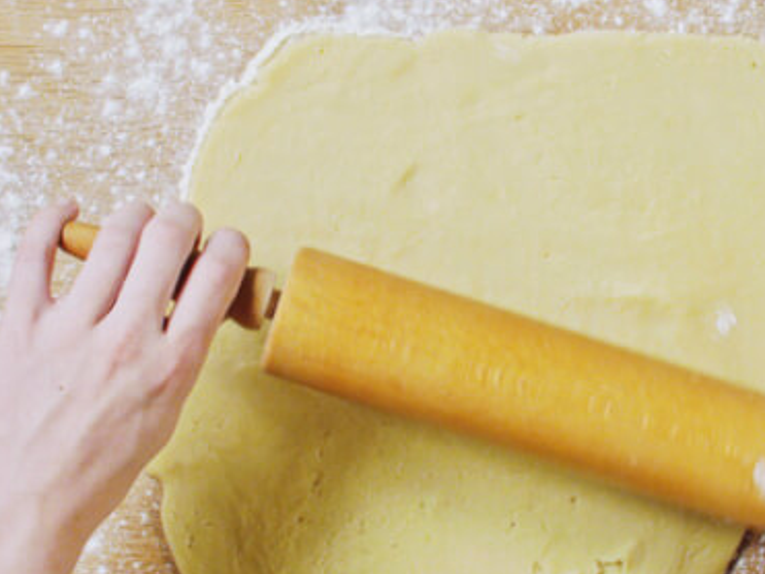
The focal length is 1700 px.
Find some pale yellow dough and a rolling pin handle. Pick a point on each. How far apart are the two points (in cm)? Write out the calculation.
Pale yellow dough: pixel (446, 517), depth ≈ 81.8 cm
Rolling pin handle: pixel (240, 306), depth ≈ 75.1 cm
Difference in the image plane ≈ 13.1 cm
Depth difference = 81.8 - 75.1 = 6.7 cm
Distance = √(difference in the image plane² + depth difference²) = √(13.1² + 6.7²) = 14.7 cm
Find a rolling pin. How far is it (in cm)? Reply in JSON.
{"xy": [533, 389], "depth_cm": 72.3}
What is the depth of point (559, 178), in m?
0.82
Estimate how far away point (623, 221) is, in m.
0.82
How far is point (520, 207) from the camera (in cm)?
82.3
